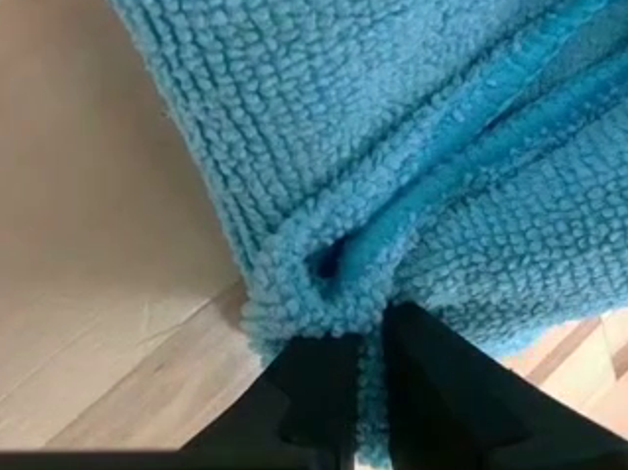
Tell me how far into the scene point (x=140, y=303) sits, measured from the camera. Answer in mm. ~96 mm
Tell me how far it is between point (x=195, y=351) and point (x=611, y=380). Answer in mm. ~148 mm
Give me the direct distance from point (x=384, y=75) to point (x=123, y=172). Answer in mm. ~41 mm
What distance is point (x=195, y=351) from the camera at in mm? ~106 mm
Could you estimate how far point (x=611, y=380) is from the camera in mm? ~199 mm
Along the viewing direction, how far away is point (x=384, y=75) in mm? ~96 mm
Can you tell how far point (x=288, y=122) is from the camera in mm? ~91 mm
